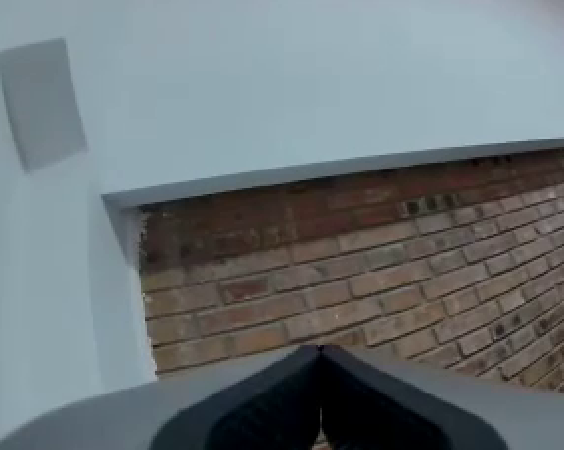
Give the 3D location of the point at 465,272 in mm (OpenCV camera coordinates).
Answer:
(525, 146, 767)

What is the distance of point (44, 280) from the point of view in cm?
45.9

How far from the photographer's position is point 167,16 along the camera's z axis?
75.6 centimetres

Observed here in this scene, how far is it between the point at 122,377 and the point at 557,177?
1576 mm

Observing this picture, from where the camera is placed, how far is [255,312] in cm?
68.5

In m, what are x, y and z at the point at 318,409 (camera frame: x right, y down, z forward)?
(0.012, 0.068, 0.101)

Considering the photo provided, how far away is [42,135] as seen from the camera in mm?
491

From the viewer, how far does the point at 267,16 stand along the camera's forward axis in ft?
2.619

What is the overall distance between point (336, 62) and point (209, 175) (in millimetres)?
492

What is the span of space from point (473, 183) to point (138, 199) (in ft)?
3.224

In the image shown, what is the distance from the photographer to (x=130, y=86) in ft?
2.166

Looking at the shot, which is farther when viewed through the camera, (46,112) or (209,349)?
(209,349)

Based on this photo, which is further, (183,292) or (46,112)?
(183,292)

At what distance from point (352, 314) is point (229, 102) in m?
0.591

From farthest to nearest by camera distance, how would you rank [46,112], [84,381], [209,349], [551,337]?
[551,337]
[209,349]
[46,112]
[84,381]

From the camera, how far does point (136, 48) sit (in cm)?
70.2

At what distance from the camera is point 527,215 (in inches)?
33.85

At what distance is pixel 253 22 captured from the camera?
78.2 cm

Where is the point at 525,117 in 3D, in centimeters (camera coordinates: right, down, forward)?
(85.8, -37.3, 82.0)

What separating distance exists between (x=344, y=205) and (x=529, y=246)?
0.673m

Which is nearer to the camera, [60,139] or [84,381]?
[84,381]

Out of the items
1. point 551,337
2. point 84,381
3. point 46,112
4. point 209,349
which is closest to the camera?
point 84,381

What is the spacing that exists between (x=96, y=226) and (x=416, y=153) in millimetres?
750
